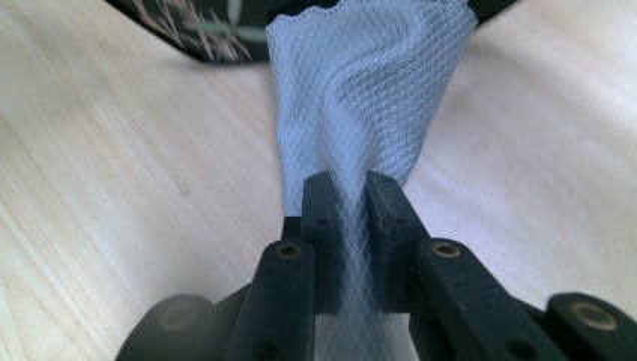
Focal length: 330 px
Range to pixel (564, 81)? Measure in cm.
13.3 cm

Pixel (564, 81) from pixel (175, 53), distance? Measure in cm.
17.2 cm

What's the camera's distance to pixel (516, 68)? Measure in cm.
13.6 cm

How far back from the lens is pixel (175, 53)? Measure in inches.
6.1 in

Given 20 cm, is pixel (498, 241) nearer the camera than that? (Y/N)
Y

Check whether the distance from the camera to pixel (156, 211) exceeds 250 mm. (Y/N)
N

